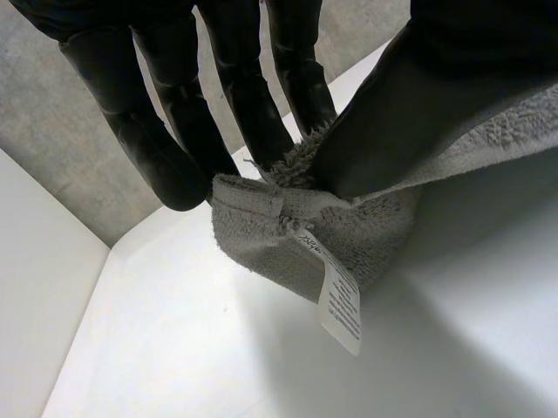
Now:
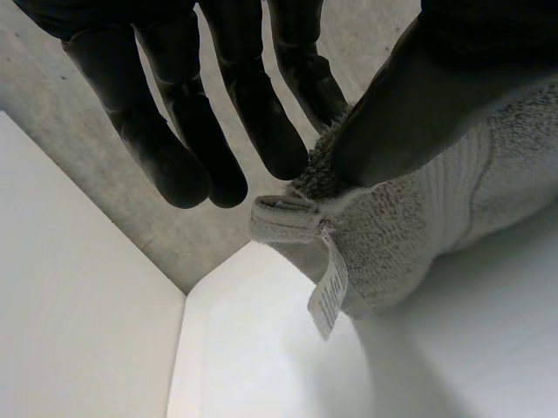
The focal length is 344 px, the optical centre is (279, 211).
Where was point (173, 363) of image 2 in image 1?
[82, 318]
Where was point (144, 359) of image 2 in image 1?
[38, 311]
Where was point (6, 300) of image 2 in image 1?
out of view
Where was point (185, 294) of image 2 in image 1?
[109, 247]
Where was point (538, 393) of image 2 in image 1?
[471, 307]
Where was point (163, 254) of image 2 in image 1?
[82, 202]
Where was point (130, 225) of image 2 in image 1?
[39, 166]
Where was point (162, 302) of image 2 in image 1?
[76, 253]
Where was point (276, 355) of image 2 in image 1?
[186, 298]
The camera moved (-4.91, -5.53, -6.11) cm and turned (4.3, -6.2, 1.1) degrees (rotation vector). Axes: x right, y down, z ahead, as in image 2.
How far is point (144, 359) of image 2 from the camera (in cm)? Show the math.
Match in image 1: (38, 311)
Lens distortion: small
With the camera's turn undone = (38, 311) rotated by (-4.3, 6.2, -1.1) degrees = (87, 336)
Parallax in x = 87 − 144 = -57 px
Pixels from centre = 87 − 279 = -192 px
Depth = (focal length × move right − pixels from centre × move ahead) / parallax = (344 × (-4.91) − (-192) × (-6.11)) / (-57) = (-1689.04 − 1173.12) / (-57) = -2862.16 / (-57) = 50.2 cm
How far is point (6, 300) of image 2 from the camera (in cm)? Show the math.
Match in image 1: out of view, so can't triangulate
Depth ≈ 37.4 cm
